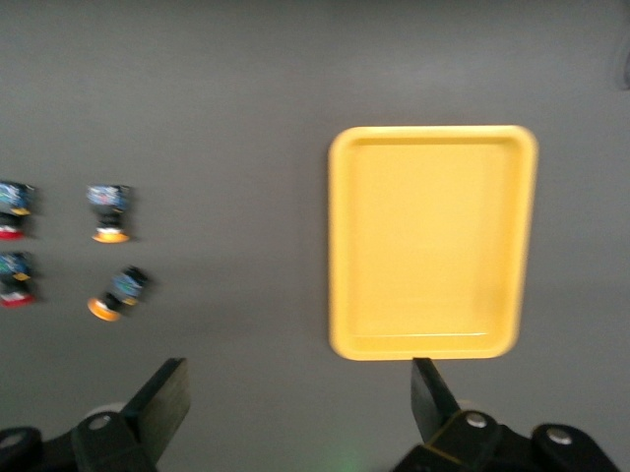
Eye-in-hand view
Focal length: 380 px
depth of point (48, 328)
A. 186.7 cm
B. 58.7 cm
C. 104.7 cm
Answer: B
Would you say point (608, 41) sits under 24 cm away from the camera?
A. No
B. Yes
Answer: A
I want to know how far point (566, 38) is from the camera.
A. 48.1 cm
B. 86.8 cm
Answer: A
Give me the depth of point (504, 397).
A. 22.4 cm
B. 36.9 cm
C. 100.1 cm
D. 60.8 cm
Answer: D
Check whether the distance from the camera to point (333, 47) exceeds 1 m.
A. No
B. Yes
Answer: A
